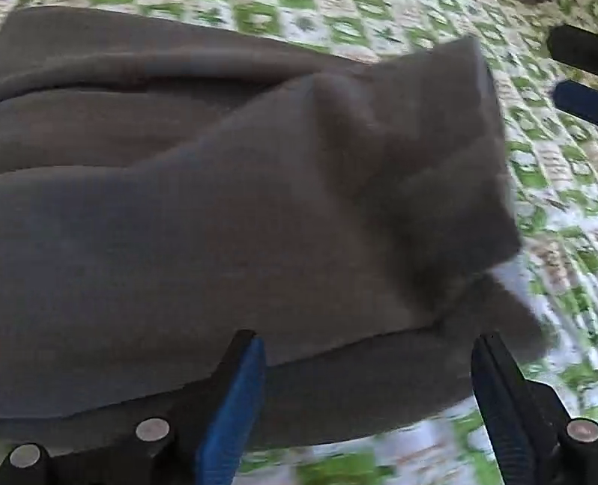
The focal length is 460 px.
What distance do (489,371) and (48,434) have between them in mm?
155

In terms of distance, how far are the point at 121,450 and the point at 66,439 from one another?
103mm

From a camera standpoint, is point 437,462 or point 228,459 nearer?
point 228,459

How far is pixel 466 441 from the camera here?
7.80 inches

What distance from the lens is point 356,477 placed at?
0.180 m

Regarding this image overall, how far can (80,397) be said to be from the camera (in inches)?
5.75

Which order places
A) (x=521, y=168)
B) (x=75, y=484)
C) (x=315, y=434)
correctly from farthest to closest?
(x=521, y=168), (x=315, y=434), (x=75, y=484)

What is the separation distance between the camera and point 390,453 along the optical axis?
0.189m

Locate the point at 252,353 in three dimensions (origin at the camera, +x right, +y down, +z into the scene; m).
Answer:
(-0.011, 0.026, 0.106)

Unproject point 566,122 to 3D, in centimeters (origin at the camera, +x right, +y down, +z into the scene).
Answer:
(27.2, -12.3, 40.1)

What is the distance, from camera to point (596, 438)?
6.3 centimetres

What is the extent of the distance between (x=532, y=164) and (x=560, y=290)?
0.394 ft

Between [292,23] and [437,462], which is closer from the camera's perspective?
[437,462]

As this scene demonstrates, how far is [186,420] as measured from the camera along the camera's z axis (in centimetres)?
8.1

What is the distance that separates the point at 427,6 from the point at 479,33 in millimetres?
66

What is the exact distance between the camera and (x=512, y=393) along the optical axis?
8.2 cm

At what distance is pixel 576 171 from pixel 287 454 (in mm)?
350

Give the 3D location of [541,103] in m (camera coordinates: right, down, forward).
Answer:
(0.241, -0.140, 0.400)

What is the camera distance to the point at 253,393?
0.333 feet

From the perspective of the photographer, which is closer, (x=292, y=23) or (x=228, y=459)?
(x=228, y=459)

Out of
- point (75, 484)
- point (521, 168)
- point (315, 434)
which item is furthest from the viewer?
point (521, 168)

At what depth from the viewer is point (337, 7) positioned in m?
0.369

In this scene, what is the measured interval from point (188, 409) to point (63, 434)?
0.102 meters
